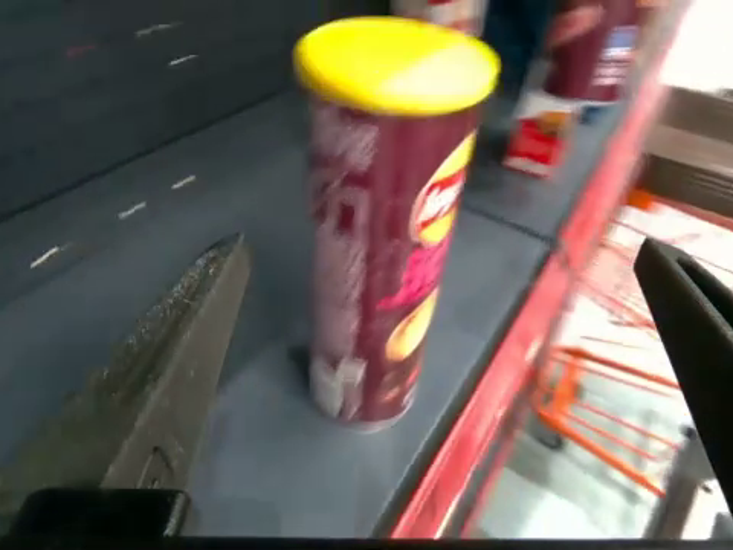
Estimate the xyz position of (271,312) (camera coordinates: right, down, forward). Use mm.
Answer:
(-62, 25, 331)

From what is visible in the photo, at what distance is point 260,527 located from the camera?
0.240 metres

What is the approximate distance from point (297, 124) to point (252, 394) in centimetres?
31.8

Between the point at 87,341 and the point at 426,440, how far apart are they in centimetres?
20.4

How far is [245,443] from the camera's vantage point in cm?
26.5

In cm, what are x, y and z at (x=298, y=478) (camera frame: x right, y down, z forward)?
(-3.4, 10.4, 25.6)

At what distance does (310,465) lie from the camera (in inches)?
10.27

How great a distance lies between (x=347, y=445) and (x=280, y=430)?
0.037 m

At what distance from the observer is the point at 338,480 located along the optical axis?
25.7 cm

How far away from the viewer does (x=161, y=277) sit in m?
0.349

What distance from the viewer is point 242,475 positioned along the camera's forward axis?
0.254 m

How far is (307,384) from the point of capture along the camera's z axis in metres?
0.296

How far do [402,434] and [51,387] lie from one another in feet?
0.629

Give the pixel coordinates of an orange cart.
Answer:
[585, 413]

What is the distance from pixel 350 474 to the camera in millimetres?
260
